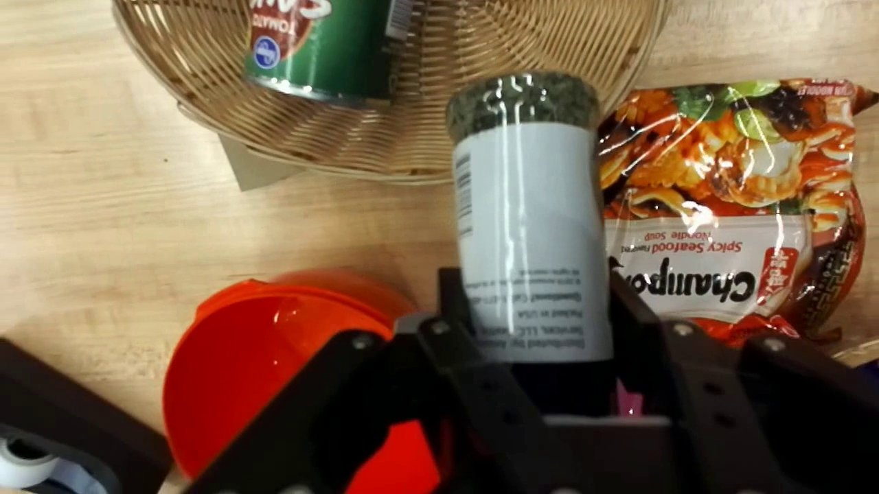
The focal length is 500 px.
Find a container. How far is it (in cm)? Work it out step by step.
Location: (529, 227)
Endpoints: (458, 249), (604, 241)
Span in the image = sqrt((604 - 458)**2 + (249 - 241)**2) = 146 px
Physical span ~ 4.0 cm
Distance = focal length * physical span / span in the image = 500 * 4.0 / 146 = 13.7 cm
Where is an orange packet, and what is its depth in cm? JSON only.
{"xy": [720, 165], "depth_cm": 23.1}
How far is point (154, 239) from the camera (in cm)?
30.2
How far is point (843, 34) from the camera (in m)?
0.24
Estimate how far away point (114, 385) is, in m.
0.34
